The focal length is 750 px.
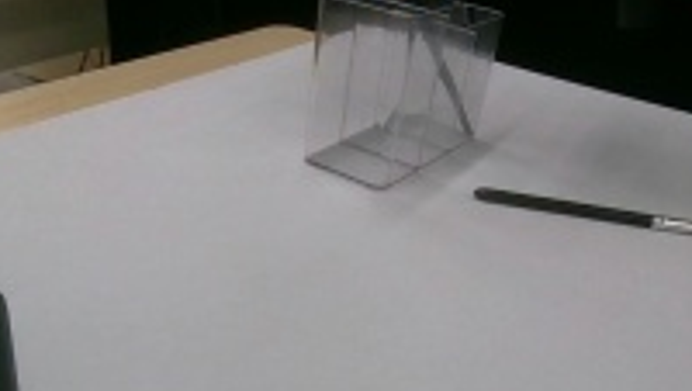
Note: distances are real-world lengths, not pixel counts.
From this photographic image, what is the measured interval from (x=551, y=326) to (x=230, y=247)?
0.15 meters

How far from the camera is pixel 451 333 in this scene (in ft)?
1.06

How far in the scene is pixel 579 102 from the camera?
2.072ft

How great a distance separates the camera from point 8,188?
15.29 inches

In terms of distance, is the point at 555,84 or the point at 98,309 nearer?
the point at 98,309

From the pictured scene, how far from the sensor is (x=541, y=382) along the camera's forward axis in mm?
300

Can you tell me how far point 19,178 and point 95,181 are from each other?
0.04 m

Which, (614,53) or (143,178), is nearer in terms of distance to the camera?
(143,178)

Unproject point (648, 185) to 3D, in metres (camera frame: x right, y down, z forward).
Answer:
(0.194, -0.005, 0.495)

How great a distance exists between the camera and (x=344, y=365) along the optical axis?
0.29 m

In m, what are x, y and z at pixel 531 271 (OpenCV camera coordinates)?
(0.092, 0.039, 0.379)

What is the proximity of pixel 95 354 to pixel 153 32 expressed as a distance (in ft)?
4.23

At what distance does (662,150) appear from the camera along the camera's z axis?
0.55 m

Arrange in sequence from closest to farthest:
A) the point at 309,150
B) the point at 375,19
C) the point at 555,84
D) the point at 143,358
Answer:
1. the point at 143,358
2. the point at 375,19
3. the point at 309,150
4. the point at 555,84

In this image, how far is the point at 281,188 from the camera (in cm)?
42.9

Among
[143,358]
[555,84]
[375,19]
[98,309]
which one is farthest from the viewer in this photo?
[555,84]

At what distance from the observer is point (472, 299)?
350 millimetres

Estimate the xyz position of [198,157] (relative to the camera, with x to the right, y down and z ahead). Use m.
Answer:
(-0.089, -0.022, 0.454)

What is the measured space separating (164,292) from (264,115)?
0.22 meters

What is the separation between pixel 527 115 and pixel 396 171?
18.0 centimetres

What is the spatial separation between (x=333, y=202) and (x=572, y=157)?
0.636ft

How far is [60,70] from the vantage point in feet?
6.03
